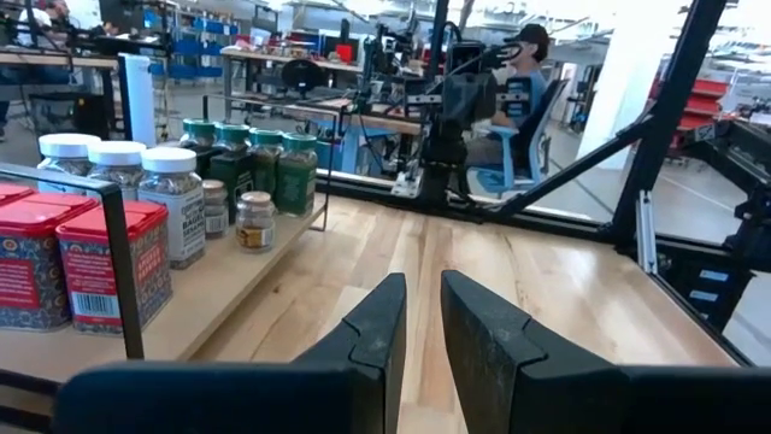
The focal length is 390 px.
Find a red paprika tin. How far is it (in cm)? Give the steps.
Location: (33, 291)
Edges: (48, 193), (48, 329)
Span in the image = 329 − 193 = 136 px
Actual span ≈ 9.9 cm
Distance from the camera = focal length × actual span / span in the image = 390 × 9.9 / 136 = 28.4 cm
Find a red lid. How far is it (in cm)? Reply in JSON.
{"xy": [84, 229], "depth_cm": 25.3}
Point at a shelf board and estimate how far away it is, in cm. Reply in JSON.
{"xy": [49, 356], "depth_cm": 25.5}
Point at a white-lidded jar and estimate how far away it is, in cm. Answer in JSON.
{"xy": [116, 154], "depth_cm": 33.5}
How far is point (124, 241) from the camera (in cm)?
19.6
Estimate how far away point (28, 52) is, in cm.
275.4
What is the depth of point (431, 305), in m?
0.459
